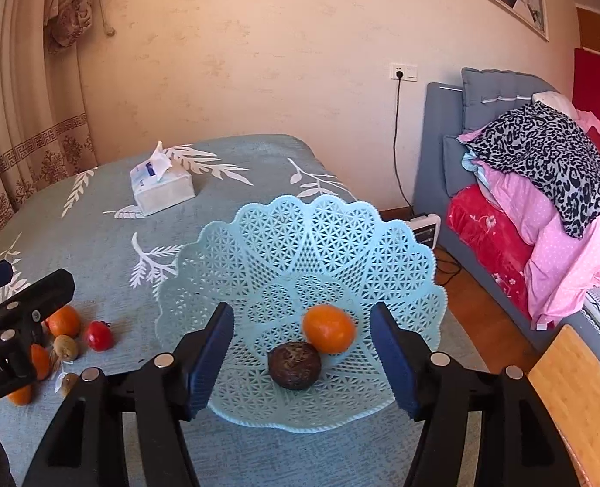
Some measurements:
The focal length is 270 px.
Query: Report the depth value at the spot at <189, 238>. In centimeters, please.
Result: around 32.1 centimeters
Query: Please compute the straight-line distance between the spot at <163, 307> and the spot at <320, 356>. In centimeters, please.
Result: around 12.1 centimeters
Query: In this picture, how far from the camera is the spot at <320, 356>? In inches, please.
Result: around 7.1 inches
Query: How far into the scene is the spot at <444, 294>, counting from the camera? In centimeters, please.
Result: around 15.9 centimeters
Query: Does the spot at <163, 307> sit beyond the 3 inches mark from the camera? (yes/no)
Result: yes
